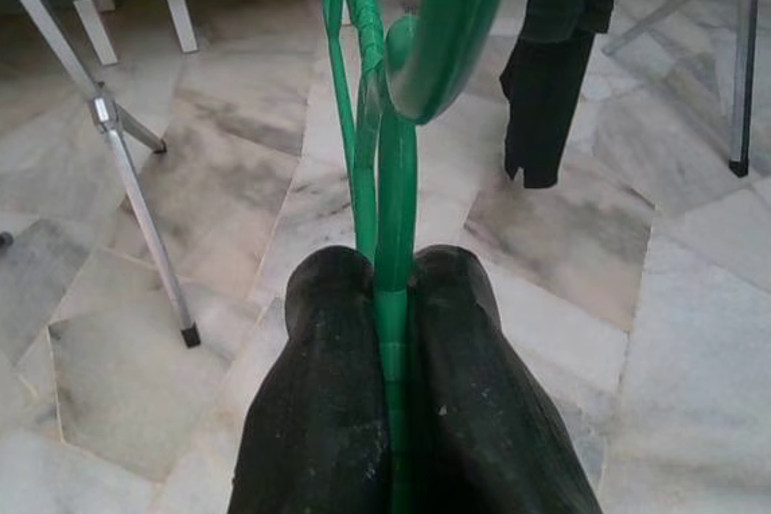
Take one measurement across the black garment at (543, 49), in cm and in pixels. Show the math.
Actual span ≈ 9.6 cm
Edge pixels: (518, 42), (587, 62)
Apparent span = √((587 − 518)² + (62 − 42)²) = 72 px
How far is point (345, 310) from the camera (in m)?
0.073
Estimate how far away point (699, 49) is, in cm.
124.7
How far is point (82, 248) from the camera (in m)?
0.955
